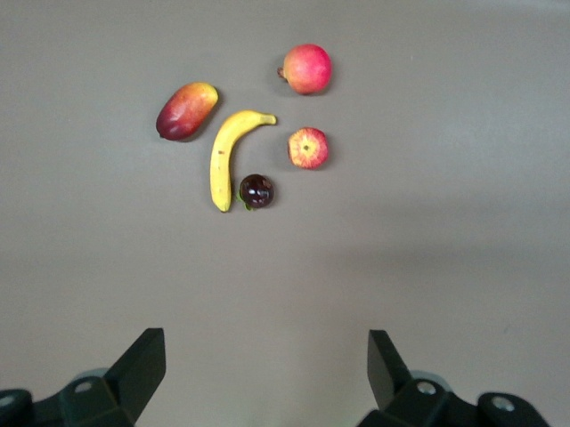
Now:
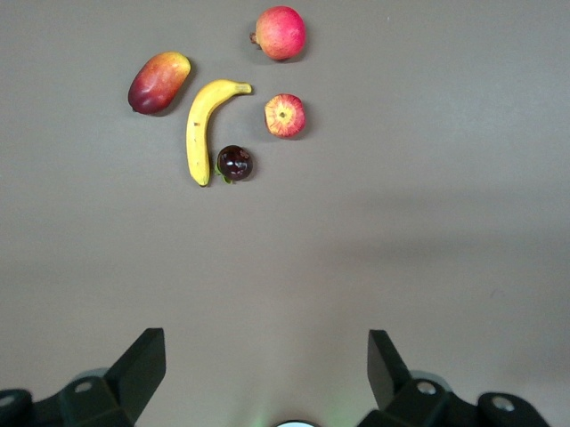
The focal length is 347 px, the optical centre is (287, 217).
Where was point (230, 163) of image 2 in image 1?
[252, 191]
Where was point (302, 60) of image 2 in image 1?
[327, 94]
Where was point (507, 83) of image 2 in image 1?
[527, 124]
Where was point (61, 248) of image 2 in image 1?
[81, 266]
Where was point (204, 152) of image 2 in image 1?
[227, 180]
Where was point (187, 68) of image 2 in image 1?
[215, 98]
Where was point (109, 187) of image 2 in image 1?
[131, 208]
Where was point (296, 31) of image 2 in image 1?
[323, 69]
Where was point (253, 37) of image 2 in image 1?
[280, 72]
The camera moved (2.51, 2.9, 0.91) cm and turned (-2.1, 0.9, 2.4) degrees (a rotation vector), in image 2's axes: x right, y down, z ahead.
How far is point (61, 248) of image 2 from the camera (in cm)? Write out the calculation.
Same point in image 1: (81, 266)
Lens distortion: small
Without the rotation = (81, 266) rotated by (2.1, -0.9, -2.4) degrees = (77, 262)
Parallax in x = 77 - 61 = 16 px
Pixels from centre = 77 - 287 = -210 px
Depth = (focal length · move right - pixels from centre · move ahead) / parallax = (347 · 2.51 - (-210) · 0.91) / 16 = (870.97 - (-191.1)) / 16 = 1062.07 / 16 = 66.4 cm
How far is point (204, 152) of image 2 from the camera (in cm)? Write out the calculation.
Same point in image 1: (227, 180)
Lens distortion: small
Without the rotation = (227, 180) rotated by (2.1, -0.9, -2.4) degrees = (219, 170)
Parallax in y = 170 - 152 = 18 px
Pixels from centre = 170 - 217 = -47 px
Depth = (focal length · move down - pixels from centre · move ahead) / parallax = (347 · 2.9 - (-47) · 0.91) / 18 = (1006.3 - (-42.77)) / 18 = 1049.07 / 18 = 58.3 cm
